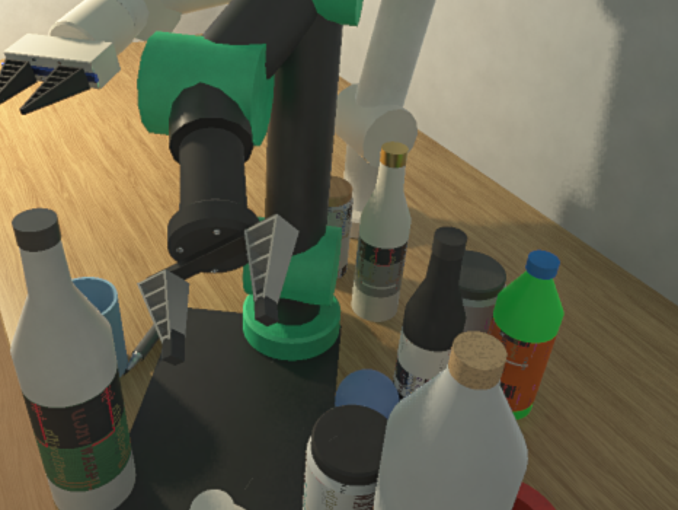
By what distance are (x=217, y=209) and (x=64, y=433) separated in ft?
0.765

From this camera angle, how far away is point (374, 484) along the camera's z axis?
0.509 m

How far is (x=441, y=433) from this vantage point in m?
0.388

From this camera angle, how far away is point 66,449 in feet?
1.818

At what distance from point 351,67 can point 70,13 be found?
77.6 centimetres

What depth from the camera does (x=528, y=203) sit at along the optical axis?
1.104 m

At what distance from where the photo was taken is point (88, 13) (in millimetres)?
760

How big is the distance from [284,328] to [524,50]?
1.909ft

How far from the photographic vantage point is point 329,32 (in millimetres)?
606

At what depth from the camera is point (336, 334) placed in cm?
81.0

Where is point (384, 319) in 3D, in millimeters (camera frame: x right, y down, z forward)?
(58, 82, 853)

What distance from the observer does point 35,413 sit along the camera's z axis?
0.534 m

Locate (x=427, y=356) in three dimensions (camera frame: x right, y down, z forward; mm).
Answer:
(85, 98, 658)

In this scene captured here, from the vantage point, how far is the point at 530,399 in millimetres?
729

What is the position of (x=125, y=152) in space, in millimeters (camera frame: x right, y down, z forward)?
(-372, -179, 1153)
